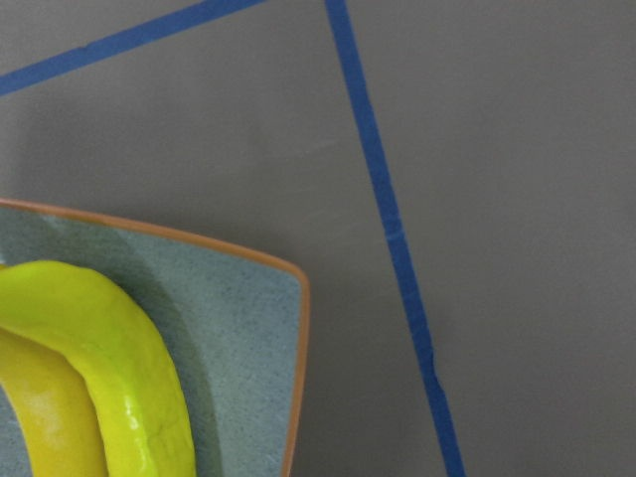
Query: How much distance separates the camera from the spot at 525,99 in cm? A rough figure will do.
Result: 23 cm
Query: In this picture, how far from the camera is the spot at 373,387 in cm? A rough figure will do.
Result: 26 cm
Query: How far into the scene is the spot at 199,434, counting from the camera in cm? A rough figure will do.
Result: 23 cm
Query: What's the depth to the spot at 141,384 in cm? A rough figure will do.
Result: 20 cm
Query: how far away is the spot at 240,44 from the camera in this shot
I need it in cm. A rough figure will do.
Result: 24 cm
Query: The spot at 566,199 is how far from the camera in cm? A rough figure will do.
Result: 24 cm
